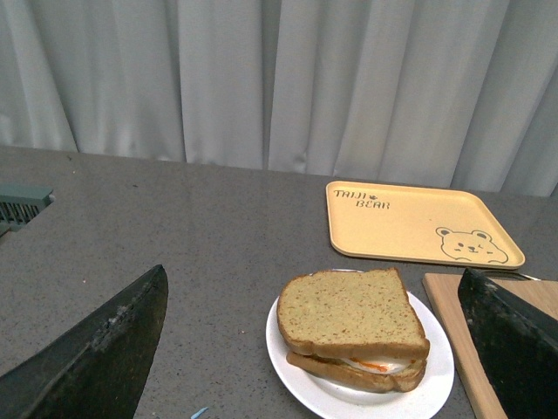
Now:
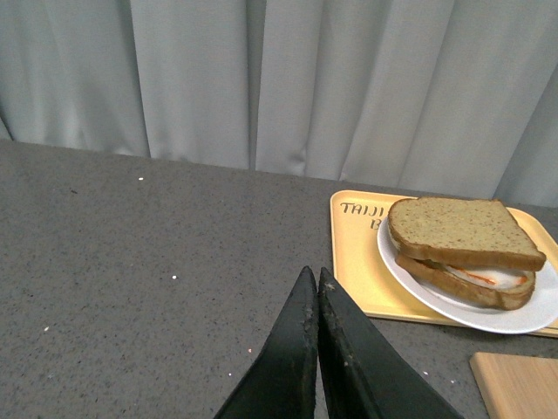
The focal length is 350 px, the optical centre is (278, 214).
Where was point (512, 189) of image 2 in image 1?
[465, 178]
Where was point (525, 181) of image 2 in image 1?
[474, 171]
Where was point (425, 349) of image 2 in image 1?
hidden
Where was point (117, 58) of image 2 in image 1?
[166, 88]
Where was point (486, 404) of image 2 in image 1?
[430, 301]
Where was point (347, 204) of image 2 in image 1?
[338, 191]
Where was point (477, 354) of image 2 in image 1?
[426, 274]
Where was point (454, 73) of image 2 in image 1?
[411, 92]
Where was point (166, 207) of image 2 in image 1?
[205, 194]
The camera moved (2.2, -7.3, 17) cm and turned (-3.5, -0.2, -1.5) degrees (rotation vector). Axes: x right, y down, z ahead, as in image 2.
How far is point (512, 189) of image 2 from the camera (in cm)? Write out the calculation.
In image 1: (465, 178)
Lens distortion: small
Corrected for the turn = (465, 178) rotated by (3.5, 0.2, 1.5) degrees = (469, 161)
Disparity in x = 469 − 512 = -43 px
Pixels from centre = 469 − 278 = 191 px
Depth = (focal length × move right − pixels from centre × move ahead) ÷ disparity = (350 × 2.2 − 191 × 17) ÷ (-43) = (770 − 3247) ÷ (-43) = -2477 ÷ (-43) = 57.6 cm
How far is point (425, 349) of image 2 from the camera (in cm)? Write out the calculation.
In image 1: hidden, so can't triangulate
Estimated depth ≈ 34.5 cm
